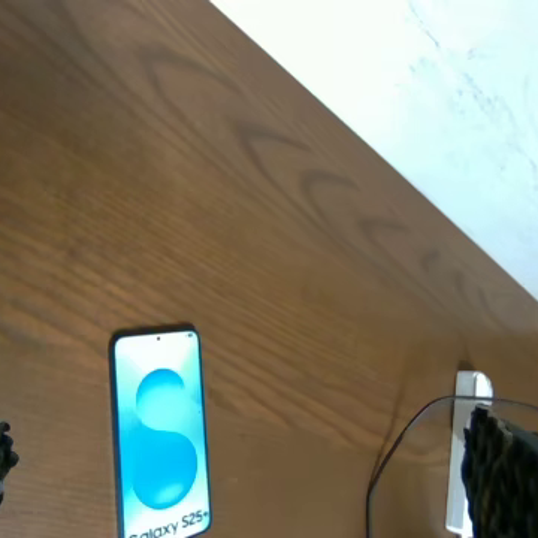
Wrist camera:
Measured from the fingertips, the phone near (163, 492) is 11.6 in away.
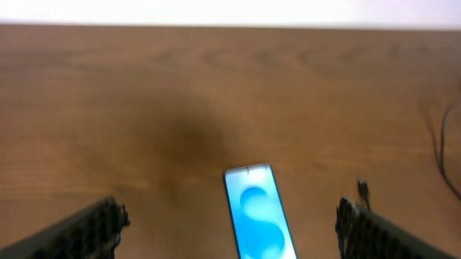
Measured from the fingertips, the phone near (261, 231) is 9.7 in away.
